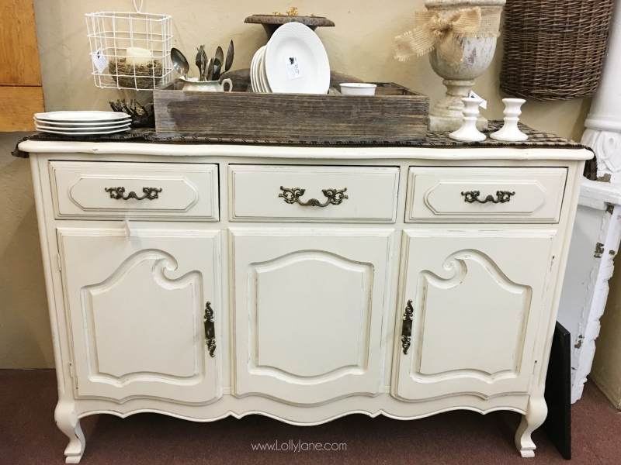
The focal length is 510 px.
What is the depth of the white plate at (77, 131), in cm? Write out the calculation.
Opposite edges: (37, 130), (130, 128)
True size parallel to the image plane ≈ 21.9 cm
Size in pixels = √((130 - 37)² + (130 - 128)²) = 93 px
Depth = focal length × true size / size in pixels = 510 × 21.9 / 93 = 120.1 cm
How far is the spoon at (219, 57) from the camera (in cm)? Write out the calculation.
Opposite edges: (219, 46), (219, 65)
True size parallel to the image plane ≈ 5.6 cm
Size in pixels = 65 - 46 = 19 px
Depth = focal length × true size / size in pixels = 510 × 5.6 / 19 = 150.3 cm
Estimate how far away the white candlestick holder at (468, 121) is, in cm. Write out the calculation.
Opposite edges: (469, 96), (469, 141)
True size parallel to the image plane ≈ 11.3 cm
Size in pixels = 141 - 96 = 45 px
Depth = focal length × true size / size in pixels = 510 × 11.3 / 45 = 128.1 cm
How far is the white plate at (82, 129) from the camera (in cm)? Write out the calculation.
Opposite edges: (35, 127), (130, 127)
True size parallel to the image plane ≈ 22.4 cm
Size in pixels = 130 - 35 = 95 px
Depth = focal length × true size / size in pixels = 510 × 22.4 / 95 = 120.3 cm
